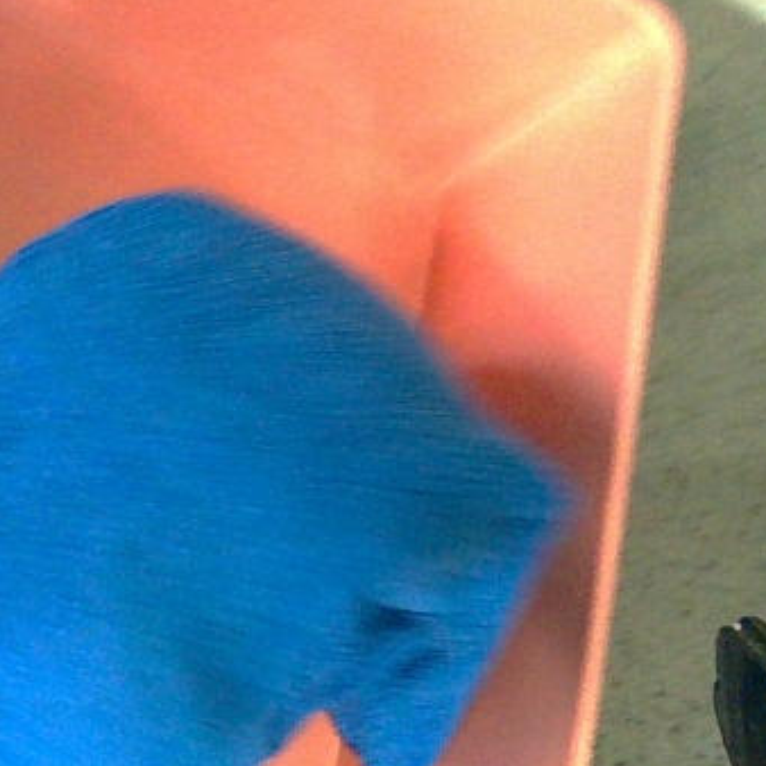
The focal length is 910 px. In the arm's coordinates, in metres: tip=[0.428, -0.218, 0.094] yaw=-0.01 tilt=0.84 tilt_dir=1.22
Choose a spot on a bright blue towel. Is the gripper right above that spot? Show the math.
Bright blue towel: at (209, 508)
Spot straight below the gripper: (129, 652)
Offset right in the picture ≈ 0.014 m
Offset up in the picture ≈ 0.030 m
Picture right, in the arm's axes = (cos(yaw), sin(yaw)) = (cos(-0.01), sin(-0.01)) = (1.000, -0.010)
Picture up, in the arm's axes = (-sin(yaw), cos(yaw)) = (0.010, 1.000)
Move = offset right × picture right + offset up × picture up = 0.014 × (1.000, -0.010) + 0.030 × (0.010, 1.000) = (0.014, 0.030) m
Goal = tip + move = (0.428, -0.218) + (0.014, 0.030) = (0.442, -0.188) m
Distance to move = √(0.014² + 0.030²) = 0.033 m
Lined up (within 0.02 m)? 0.033 ≥ 0.02, so no
